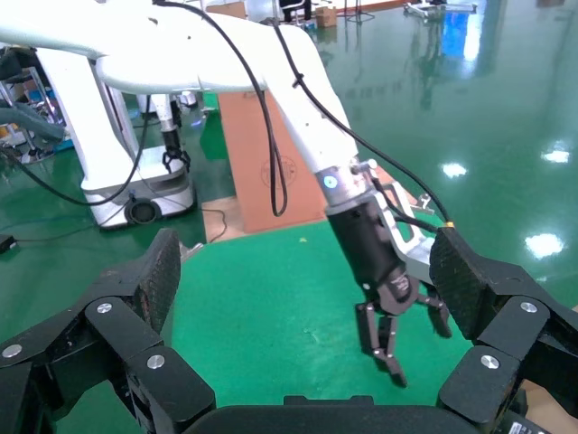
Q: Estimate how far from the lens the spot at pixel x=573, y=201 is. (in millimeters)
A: About 941 millimeters.
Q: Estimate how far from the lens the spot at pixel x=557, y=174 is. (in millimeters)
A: About 1051 millimeters.
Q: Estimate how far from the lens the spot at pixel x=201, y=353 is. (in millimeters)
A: About 590 millimeters.
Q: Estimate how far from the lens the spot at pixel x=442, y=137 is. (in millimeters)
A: About 1264 millimeters.
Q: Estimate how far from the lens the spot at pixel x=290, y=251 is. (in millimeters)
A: About 788 millimeters.
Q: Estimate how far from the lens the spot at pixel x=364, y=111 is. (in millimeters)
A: About 1480 millimeters.
